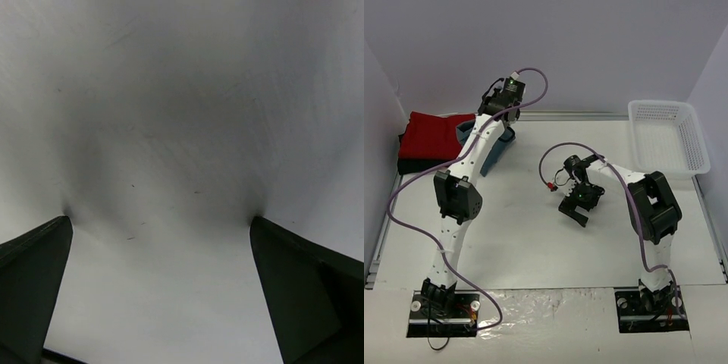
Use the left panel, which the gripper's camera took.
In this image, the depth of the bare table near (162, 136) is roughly 110 mm.
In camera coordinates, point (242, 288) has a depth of 207 mm.
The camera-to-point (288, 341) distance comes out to 107 mm.
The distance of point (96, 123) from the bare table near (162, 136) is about 24 mm.
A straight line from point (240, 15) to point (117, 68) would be 38 mm long.
